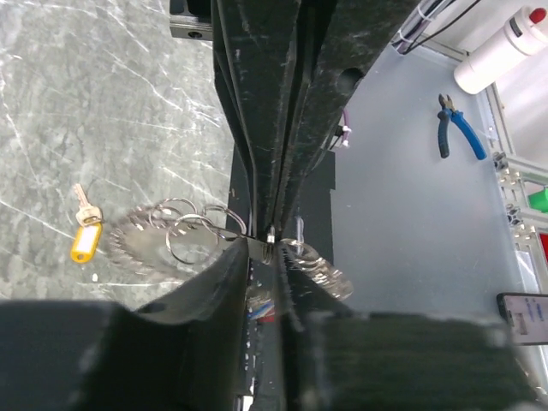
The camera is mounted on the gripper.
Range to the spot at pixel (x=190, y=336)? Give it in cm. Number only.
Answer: 5.2
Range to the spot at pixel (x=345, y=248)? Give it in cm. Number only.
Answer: 47.3
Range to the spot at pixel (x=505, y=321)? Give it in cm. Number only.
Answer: 52.5
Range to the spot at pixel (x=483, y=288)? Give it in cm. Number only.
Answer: 54.4
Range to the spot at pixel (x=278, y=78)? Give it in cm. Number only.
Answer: 9.5
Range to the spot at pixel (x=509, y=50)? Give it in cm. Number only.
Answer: 62.8
